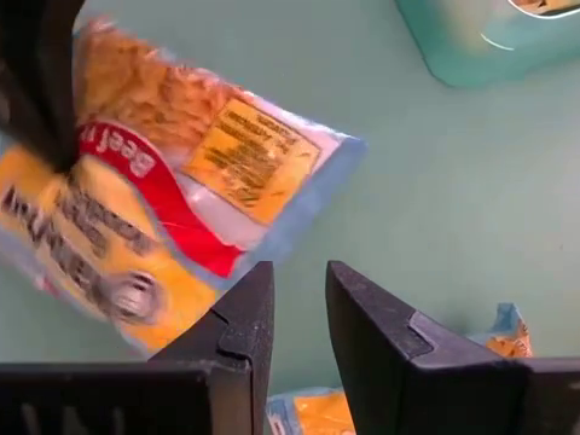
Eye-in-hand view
Tell me if the surface at <424, 70> is beyond 37 centimeters from the camera.
nope
Tell me the distance between the surface at <440, 351> and the surface at <158, 61>. Give it in centimeters.
15.1
What distance separates the surface at <440, 351> from the camera, in centimeters?
6.1
The surface at <331, 248> and the surface at <342, 315>: which of them is farther from the lens?
surface at <331, 248>
Distance from the surface at <413, 102> to the surface at <424, 70>, in centimeters?
2.3
How far does the surface at <158, 61> lie from the point of view of this shot, in centimeters?
15.9
